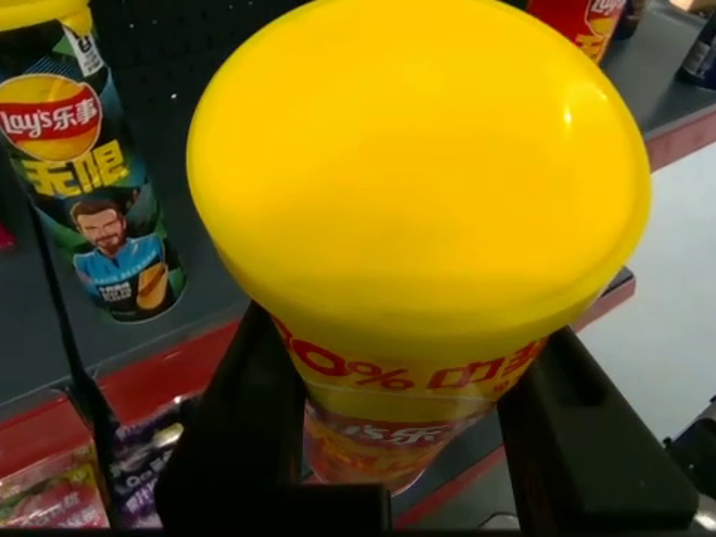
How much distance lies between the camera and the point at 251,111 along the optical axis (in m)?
0.067

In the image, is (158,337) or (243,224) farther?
(158,337)

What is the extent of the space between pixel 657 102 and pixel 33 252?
2.153 feet

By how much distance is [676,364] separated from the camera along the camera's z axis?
1436 millimetres

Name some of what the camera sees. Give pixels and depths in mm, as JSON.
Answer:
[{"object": "held red can", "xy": [418, 179], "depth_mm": 63}]

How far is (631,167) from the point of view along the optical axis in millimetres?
64

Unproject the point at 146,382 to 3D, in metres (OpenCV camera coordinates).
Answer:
(-0.139, 0.075, 0.316)

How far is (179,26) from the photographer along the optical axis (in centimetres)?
48.8

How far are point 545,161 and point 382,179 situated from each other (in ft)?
0.073

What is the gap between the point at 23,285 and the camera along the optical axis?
355mm

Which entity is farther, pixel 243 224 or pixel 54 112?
pixel 54 112

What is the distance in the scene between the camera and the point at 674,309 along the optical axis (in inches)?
61.72

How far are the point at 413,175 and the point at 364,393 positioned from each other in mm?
34

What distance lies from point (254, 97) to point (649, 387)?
1.614 meters

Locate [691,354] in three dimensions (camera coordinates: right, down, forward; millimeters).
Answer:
(1023, 263, 1463)

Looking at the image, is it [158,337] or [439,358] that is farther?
[158,337]

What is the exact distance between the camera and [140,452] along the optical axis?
2.162ft

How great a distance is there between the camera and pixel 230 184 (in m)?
0.062
